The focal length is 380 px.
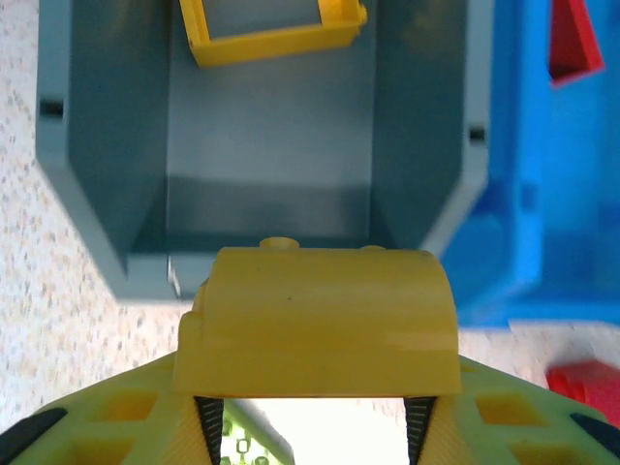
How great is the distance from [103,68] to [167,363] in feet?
0.39

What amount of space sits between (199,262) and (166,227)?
0.07m

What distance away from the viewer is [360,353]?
0.07 meters

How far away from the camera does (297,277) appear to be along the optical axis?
7.1cm

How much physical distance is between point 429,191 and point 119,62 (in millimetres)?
141

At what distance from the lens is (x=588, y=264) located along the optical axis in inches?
10.31

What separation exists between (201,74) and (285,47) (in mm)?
53

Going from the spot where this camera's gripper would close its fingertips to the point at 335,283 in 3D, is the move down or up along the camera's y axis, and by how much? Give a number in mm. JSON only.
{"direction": "up", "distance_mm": 25}

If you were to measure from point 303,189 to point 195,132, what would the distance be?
0.246 feet

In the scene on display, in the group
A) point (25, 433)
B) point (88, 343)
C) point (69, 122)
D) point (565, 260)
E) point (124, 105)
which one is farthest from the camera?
point (565, 260)

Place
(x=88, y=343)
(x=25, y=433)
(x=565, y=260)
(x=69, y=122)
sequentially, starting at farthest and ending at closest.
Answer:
1. (x=565, y=260)
2. (x=88, y=343)
3. (x=69, y=122)
4. (x=25, y=433)

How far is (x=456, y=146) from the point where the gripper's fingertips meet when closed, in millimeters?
96

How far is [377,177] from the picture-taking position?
23.1cm

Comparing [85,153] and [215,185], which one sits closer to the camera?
[85,153]

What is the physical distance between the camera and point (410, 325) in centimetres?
6.8

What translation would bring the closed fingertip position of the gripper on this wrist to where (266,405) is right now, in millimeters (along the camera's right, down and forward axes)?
(-29, 78, 149)

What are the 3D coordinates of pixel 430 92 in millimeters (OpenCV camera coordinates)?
(52, -60, 162)

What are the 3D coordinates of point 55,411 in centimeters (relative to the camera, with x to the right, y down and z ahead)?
(-4.1, 2.9, 6.1)

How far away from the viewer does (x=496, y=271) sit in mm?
151

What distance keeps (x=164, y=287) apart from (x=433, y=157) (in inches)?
5.36

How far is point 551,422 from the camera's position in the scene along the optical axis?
5.9 centimetres

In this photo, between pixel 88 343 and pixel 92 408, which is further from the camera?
pixel 88 343

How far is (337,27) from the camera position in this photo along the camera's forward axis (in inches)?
8.33

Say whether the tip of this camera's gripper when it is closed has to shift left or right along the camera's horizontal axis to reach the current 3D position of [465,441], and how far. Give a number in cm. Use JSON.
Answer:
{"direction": "right", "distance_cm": 2.3}

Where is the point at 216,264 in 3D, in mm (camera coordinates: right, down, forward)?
(-18, 6, 72)

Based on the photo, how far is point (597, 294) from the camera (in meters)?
0.23

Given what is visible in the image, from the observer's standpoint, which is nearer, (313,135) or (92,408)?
(92,408)
